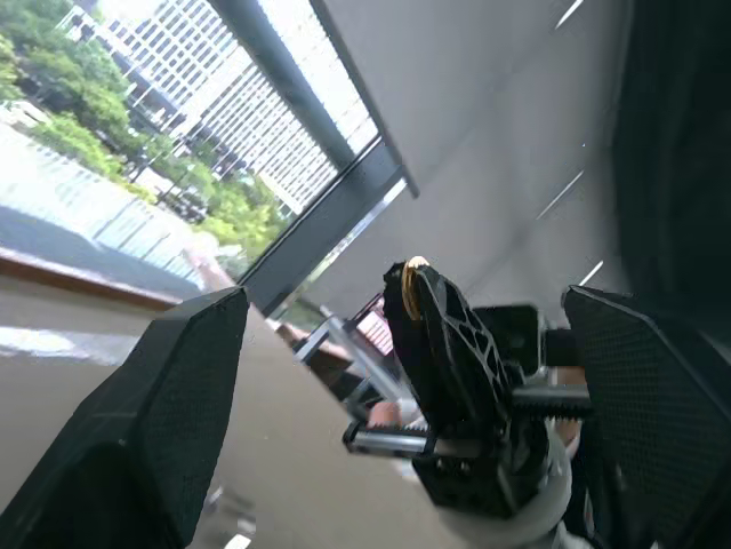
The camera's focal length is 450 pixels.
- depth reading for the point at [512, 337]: 20.2 centimeters.
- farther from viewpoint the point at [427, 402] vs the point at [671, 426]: The point at [427, 402].
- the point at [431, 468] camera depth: 16.0 centimeters.
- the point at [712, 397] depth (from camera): 6.0 centimeters.
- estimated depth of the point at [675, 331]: 7.0 centimeters.
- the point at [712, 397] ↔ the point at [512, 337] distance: 14.5 centimeters.
